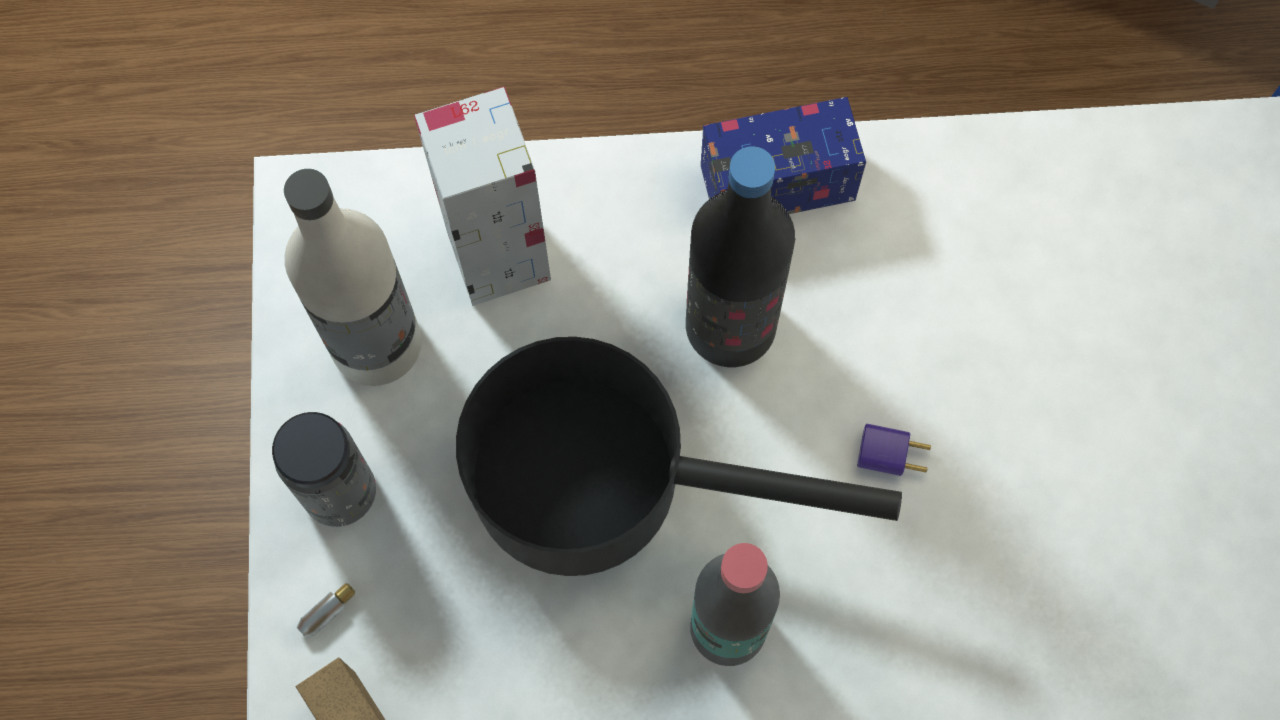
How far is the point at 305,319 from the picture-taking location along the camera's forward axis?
4.593 ft

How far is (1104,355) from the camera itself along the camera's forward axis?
4.550ft

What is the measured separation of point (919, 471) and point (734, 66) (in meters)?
1.28

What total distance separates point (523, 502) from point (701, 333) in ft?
0.64

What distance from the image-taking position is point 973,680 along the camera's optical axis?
4.266ft

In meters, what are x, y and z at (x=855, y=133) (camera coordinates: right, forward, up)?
(0.176, 1.369, 0.185)

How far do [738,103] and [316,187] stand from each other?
1460mm

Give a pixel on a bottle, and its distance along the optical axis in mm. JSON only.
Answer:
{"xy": [734, 605], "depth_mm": 1143}

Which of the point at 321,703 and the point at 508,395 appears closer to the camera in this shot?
the point at 321,703

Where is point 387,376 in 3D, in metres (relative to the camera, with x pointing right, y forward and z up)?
(-0.205, 1.366, -0.013)

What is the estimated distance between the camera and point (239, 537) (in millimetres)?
2286

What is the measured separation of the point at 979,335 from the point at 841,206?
0.527 ft

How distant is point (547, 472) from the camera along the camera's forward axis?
4.435 ft

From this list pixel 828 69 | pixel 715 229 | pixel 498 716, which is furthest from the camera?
pixel 828 69

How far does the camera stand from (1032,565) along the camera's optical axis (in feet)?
4.36

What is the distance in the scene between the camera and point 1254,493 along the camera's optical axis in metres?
1.35

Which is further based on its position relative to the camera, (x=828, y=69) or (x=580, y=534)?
(x=828, y=69)

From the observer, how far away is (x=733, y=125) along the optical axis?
137.1 cm
